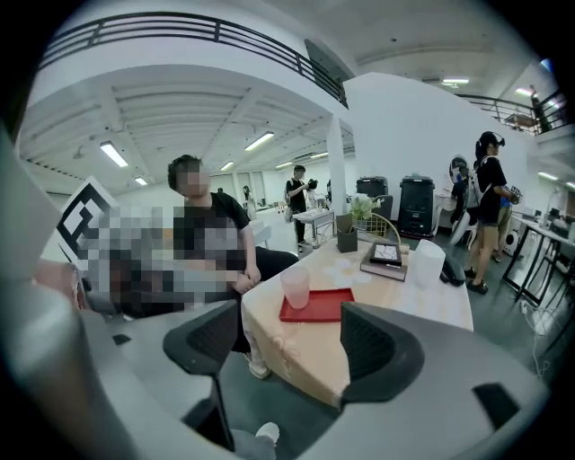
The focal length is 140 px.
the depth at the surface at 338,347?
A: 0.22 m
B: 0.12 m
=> A: 0.22 m
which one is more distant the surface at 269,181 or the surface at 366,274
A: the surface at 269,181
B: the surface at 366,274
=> A: the surface at 269,181
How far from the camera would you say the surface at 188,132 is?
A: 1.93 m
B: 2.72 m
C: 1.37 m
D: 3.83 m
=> A: 1.93 m
